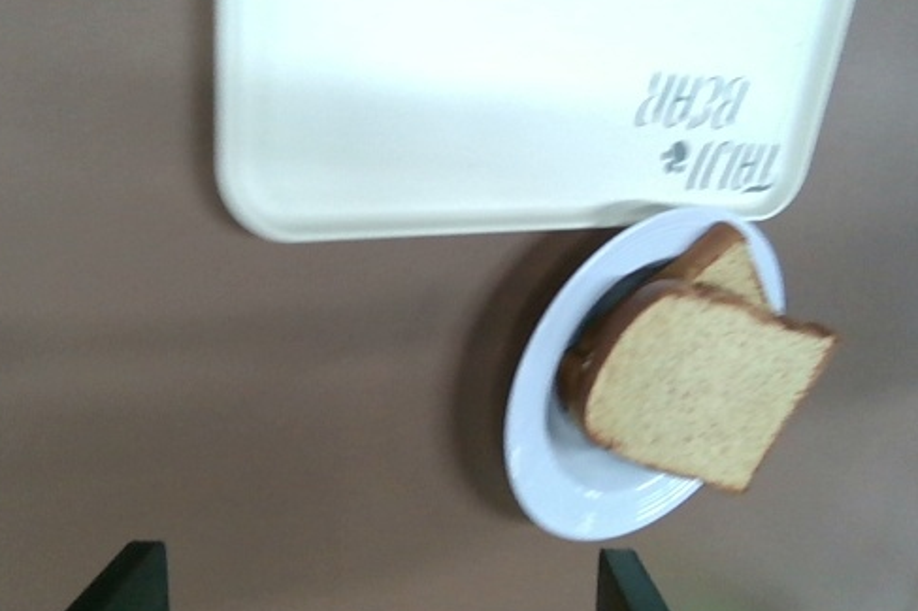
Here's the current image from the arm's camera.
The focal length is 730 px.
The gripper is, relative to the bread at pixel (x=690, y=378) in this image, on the left.
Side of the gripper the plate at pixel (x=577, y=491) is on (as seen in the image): right
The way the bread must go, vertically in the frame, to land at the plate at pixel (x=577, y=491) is down.
